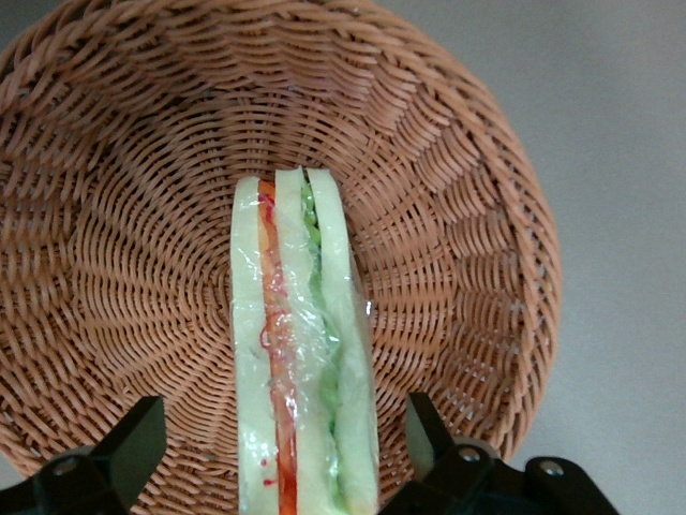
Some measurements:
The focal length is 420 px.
Is the distance from the camera to the sandwich seen at (x=299, y=354) smaller than the distance from the camera to the surface at (x=628, y=420)? Answer yes or no.
Yes.

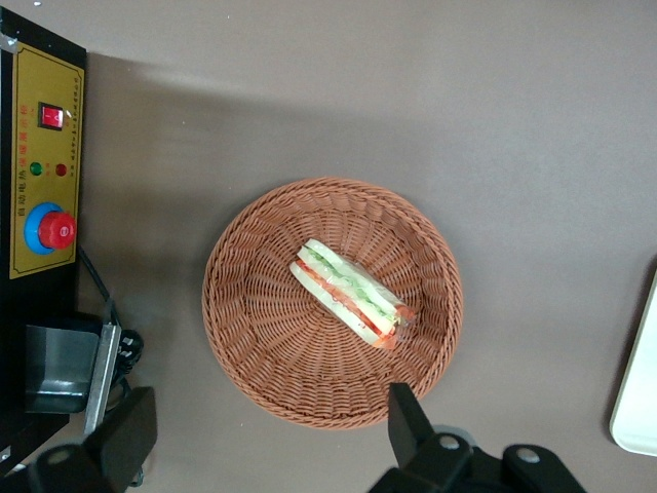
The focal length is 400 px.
Is the distance from the camera to the sandwich seen at (x=351, y=293) smaller than the distance from the camera to the surface at (x=313, y=369)? Answer yes or no.
Yes.

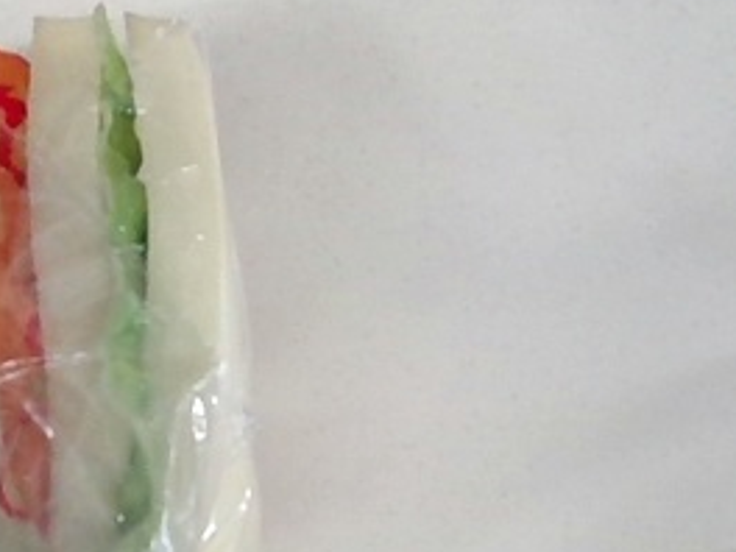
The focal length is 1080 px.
Is the distance from the camera to the surface at (x=40, y=40) smaller than the distance from the camera to the tray seen at (x=606, y=34)? Answer yes or no.
Yes.

